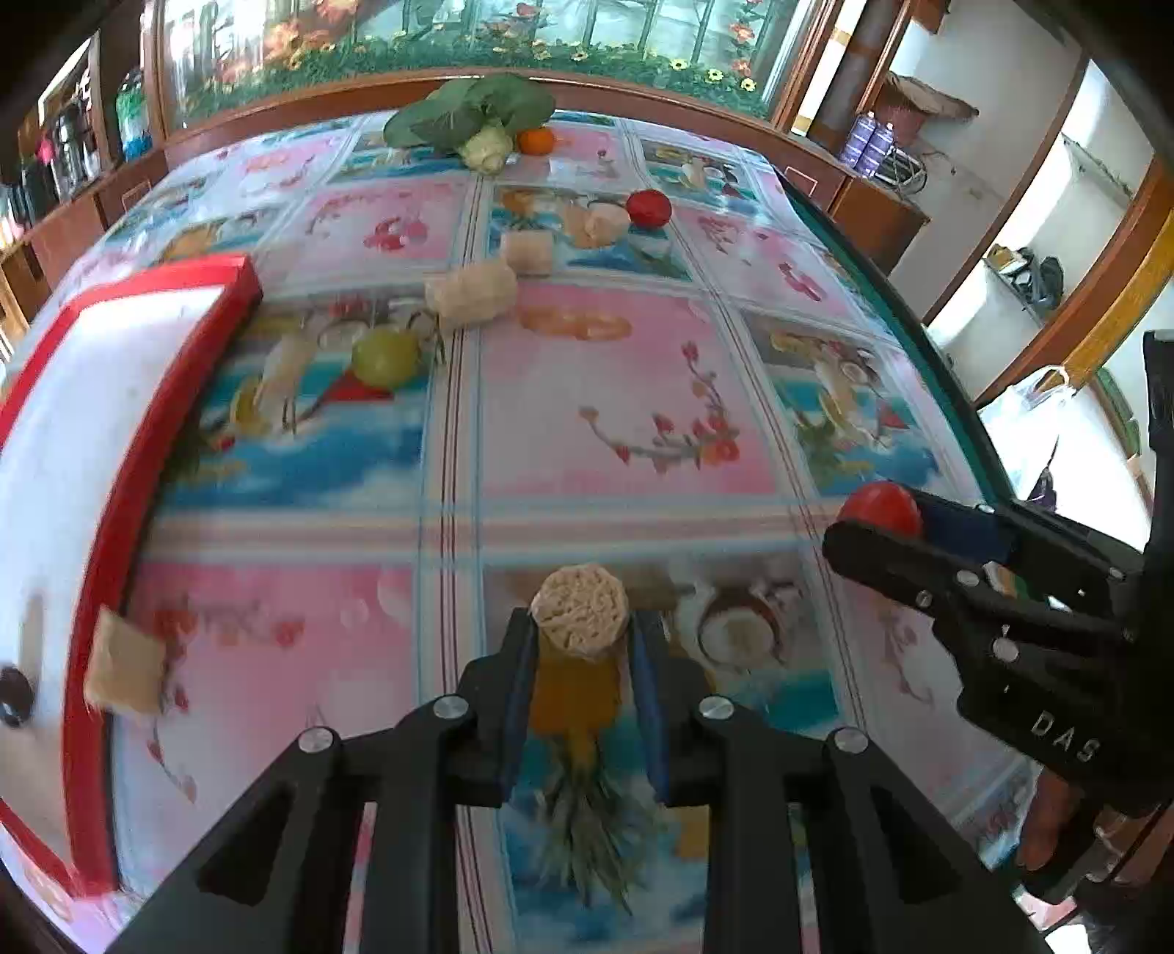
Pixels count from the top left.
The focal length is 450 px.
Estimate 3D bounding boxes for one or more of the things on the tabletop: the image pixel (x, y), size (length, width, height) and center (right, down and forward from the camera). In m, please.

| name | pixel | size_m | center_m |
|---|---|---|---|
| green lime | [387, 358] | [0.027, 0.018, 0.020] | [-0.077, -0.044, 0.160] |

